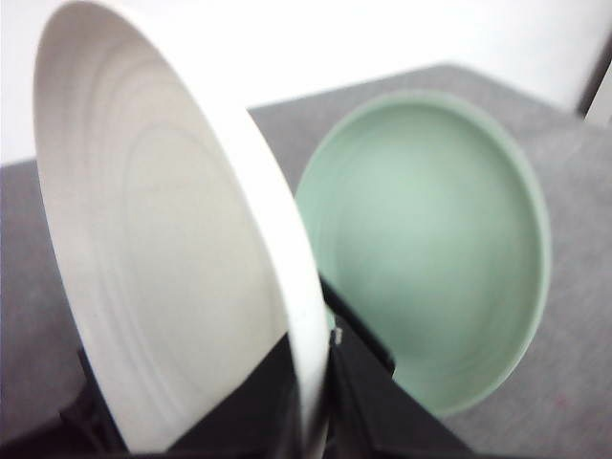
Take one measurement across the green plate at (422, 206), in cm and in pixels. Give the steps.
Physical span: about 19.0 cm
Opposite edges: (352, 112), (521, 356)
Span in pixels = sqrt((521 - 352)^2 + (356 - 112)^2) = 297 px
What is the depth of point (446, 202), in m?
0.293
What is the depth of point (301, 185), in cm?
36.3
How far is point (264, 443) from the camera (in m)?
0.071
